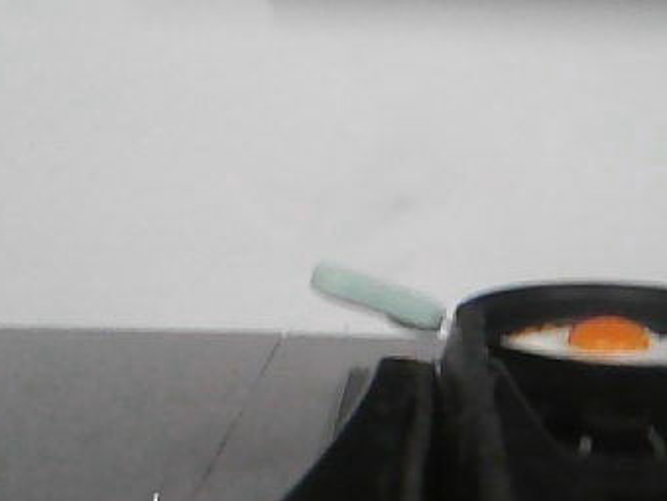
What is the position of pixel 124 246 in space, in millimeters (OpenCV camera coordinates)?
(-159, -4, 772)

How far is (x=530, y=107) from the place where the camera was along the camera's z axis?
2.355 ft

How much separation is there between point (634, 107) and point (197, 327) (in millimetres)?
381

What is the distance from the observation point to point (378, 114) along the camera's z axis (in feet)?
2.396

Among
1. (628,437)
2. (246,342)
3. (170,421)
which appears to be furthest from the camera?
(246,342)

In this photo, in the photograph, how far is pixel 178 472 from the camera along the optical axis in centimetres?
52.0

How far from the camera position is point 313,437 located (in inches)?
22.19

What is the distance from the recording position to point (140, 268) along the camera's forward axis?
0.775 metres

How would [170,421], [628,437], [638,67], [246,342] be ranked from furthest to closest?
1. [246,342]
2. [638,67]
3. [170,421]
4. [628,437]

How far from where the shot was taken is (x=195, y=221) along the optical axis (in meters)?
0.763

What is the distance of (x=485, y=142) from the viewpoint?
72.8cm

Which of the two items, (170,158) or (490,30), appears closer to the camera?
(490,30)

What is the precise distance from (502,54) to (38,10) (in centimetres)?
34.3

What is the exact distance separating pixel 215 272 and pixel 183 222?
0.045m

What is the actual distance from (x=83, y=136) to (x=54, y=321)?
14.8 cm

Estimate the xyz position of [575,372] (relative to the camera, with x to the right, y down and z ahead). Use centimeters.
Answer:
(10.3, 5.2, 40.6)

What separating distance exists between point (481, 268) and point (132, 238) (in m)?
0.271

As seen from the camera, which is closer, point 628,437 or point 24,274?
point 628,437

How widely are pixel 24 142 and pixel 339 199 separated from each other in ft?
0.783

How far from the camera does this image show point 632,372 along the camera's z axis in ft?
1.296

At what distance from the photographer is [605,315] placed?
1.759ft

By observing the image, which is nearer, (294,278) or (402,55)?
(402,55)

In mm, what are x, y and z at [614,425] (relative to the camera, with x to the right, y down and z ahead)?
(125, 78, 421)
